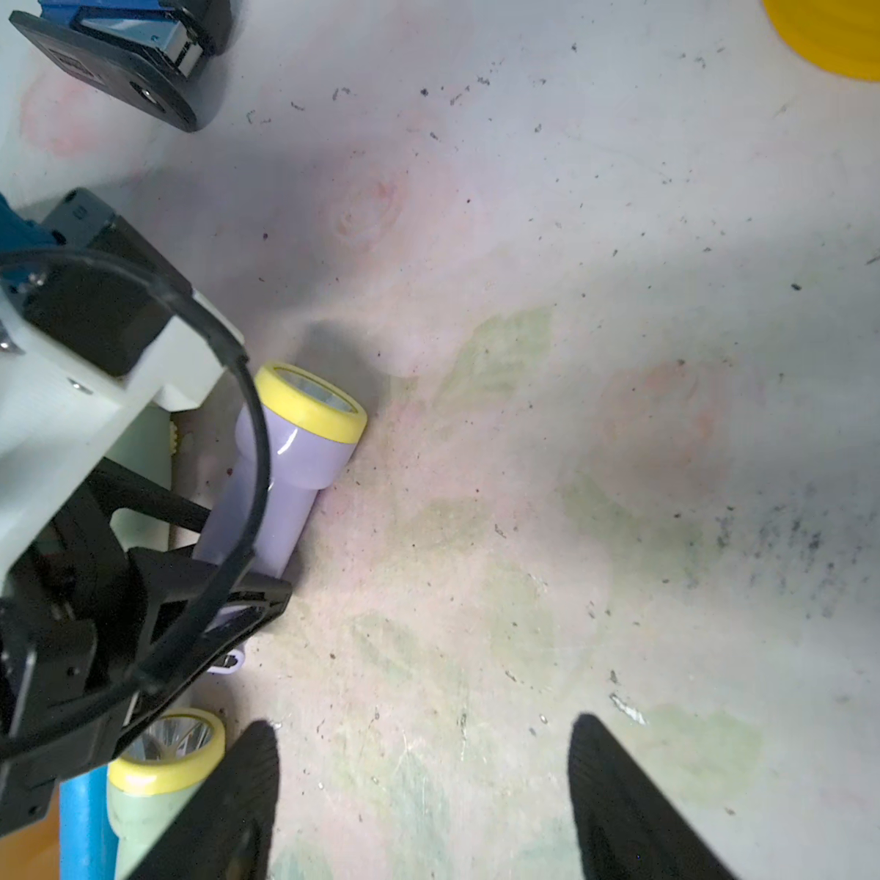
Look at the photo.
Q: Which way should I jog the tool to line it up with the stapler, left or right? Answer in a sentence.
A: To center on the stapler, the arm must translate left.
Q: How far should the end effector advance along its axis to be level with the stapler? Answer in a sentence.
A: The forward offset of the stapler from the gripper's fingertips along the approach axis is 259 millimetres.
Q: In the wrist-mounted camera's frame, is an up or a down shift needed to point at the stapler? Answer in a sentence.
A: In the wrist camera frame, the gripper points at the stapler by going up.
